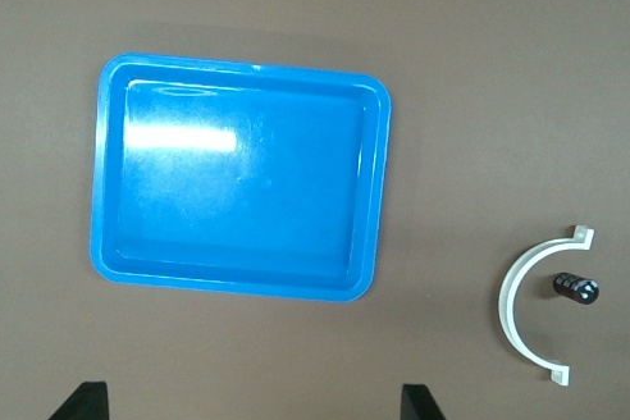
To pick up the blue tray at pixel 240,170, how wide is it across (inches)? 13.1 inches, roughly.
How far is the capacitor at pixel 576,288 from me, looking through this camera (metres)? 0.571 metres, roughly.
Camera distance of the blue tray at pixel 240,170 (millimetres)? 597 millimetres or so.
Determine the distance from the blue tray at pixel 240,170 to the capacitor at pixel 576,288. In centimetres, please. Straight line: 41.7 centimetres.
